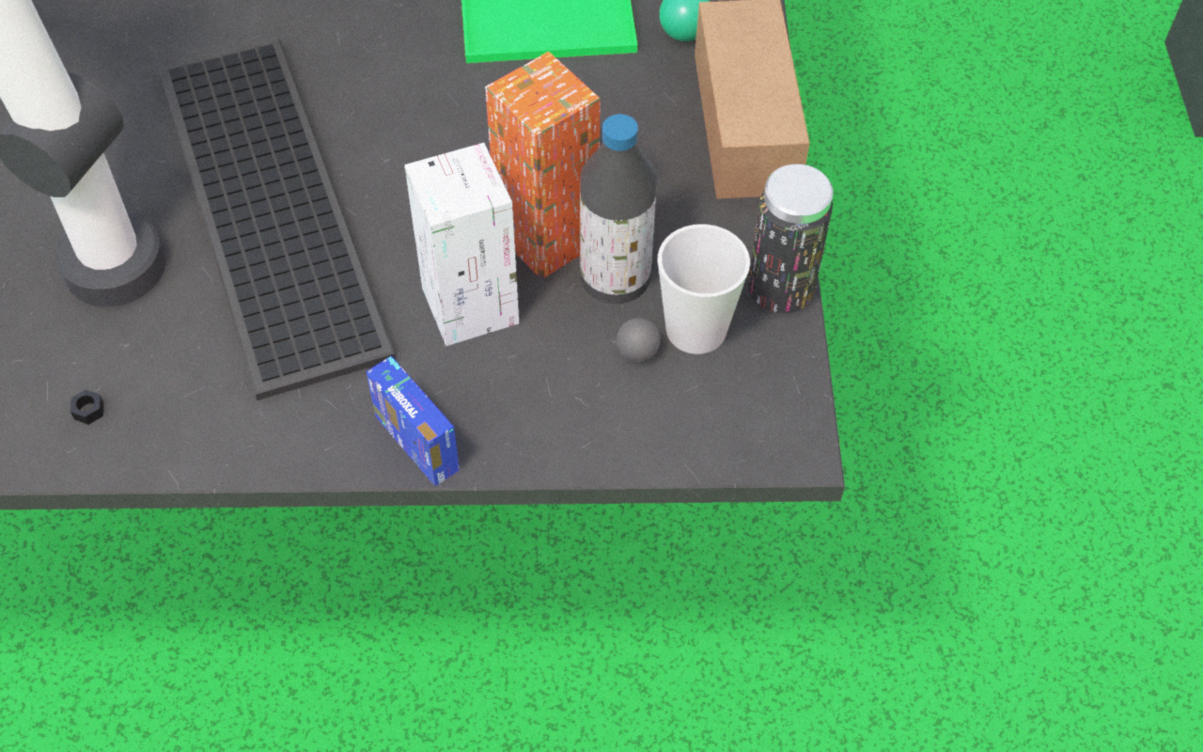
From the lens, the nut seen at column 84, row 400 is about 1.35 m away.
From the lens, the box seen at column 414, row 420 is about 1.27 m away.
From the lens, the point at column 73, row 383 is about 1.37 m away.
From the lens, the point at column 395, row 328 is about 1.41 m away.
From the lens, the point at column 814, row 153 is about 2.46 m away.
